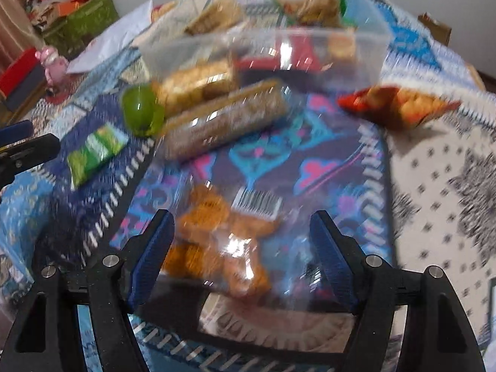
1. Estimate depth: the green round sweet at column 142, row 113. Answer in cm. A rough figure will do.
Roughly 20 cm.
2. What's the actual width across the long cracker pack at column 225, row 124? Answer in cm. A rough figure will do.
4 cm, roughly.
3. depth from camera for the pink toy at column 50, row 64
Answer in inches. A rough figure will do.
Approximately 27 in.
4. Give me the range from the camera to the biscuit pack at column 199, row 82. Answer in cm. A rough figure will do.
Maybe 19 cm.
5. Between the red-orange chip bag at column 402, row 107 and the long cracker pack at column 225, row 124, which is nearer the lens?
The red-orange chip bag.
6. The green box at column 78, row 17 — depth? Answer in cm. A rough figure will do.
Around 98 cm.
